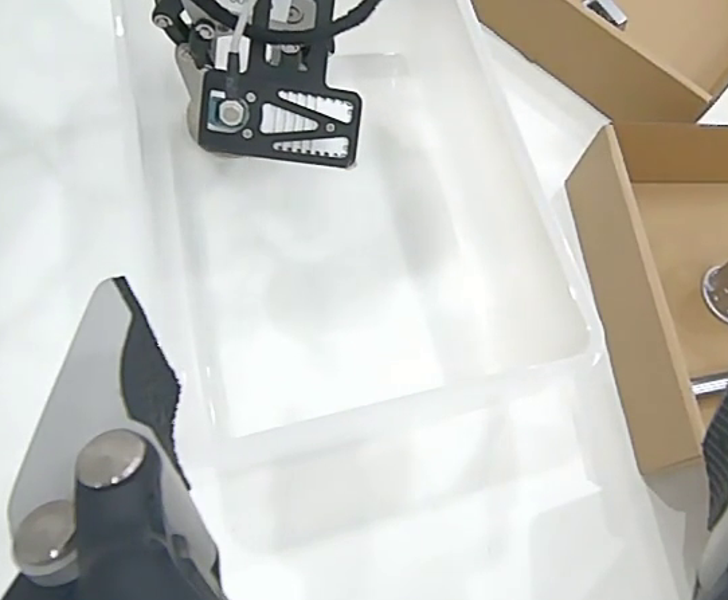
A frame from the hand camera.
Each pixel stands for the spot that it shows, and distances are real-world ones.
straight-line distance point (609, 352) to point (488, 475): 10.4 cm
3D distance between point (658, 44) and point (629, 136): 15.3 cm
spatial distance point (230, 95) to point (137, 231): 13.1 cm
distant one of point (137, 231), point (658, 44): Point (658, 44)
farther from lens, point (488, 475) or point (230, 95): Point (488, 475)
depth of point (609, 352): 38.3 cm
front-most of point (629, 136), point (319, 66): Point (319, 66)
